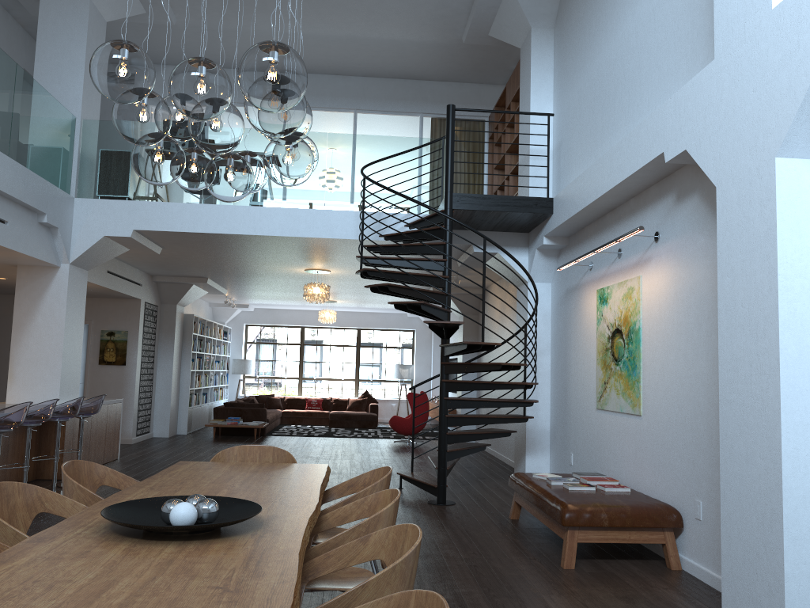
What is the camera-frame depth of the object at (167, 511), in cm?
269.1
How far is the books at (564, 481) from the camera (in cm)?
606.3
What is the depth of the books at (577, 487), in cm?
580.4
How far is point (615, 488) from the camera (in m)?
5.780
